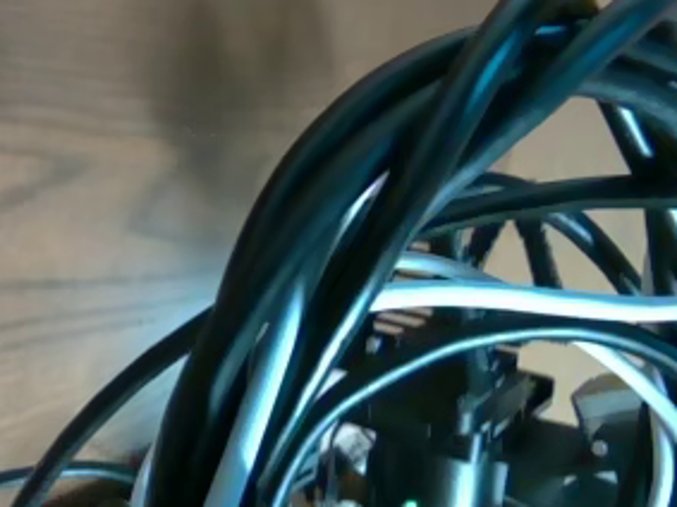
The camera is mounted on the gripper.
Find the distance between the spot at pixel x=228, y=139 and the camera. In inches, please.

Maybe 18.4 inches.

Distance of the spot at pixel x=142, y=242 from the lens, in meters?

The camera is 0.426 meters from the spot at pixel x=142, y=242.

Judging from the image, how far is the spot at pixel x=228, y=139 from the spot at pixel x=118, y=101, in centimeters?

It's about 9.7 centimeters.

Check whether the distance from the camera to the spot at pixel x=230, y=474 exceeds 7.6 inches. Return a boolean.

false

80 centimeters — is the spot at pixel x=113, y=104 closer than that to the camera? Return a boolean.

true

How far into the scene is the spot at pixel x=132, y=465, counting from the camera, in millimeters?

456 millimeters or so.

